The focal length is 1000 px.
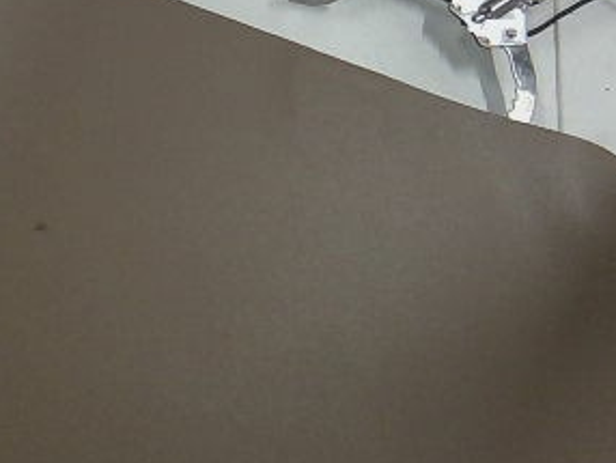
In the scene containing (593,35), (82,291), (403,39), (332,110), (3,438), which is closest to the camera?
(3,438)

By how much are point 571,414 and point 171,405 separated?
0.508 feet

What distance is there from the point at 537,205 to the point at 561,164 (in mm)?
26

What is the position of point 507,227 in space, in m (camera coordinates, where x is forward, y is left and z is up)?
(0.413, -0.079, 0.002)

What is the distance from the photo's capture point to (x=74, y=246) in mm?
327

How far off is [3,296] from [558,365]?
0.209m

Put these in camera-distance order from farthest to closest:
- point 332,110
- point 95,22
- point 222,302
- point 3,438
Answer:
point 332,110, point 95,22, point 222,302, point 3,438

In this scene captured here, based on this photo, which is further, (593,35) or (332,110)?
(593,35)

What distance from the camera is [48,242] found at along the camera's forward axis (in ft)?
1.061

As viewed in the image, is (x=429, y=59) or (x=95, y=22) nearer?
(x=95, y=22)

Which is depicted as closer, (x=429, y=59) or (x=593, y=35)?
(x=429, y=59)

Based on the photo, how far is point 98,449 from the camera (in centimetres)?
30.2

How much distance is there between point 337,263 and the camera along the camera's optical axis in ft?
1.214

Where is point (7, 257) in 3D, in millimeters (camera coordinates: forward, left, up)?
(315, 96, -9)

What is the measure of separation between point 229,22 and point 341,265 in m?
0.109

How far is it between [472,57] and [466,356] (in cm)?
27.5

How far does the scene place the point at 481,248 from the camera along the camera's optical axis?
0.403 meters

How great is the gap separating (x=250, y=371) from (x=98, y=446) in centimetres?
5.9

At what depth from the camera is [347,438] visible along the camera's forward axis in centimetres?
34.1

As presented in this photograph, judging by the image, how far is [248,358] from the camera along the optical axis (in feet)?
1.107

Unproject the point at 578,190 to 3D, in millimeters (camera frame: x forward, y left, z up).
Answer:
(438, -113, 18)

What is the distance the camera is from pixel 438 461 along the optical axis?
35.2 centimetres

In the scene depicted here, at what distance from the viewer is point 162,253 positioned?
0.341 meters
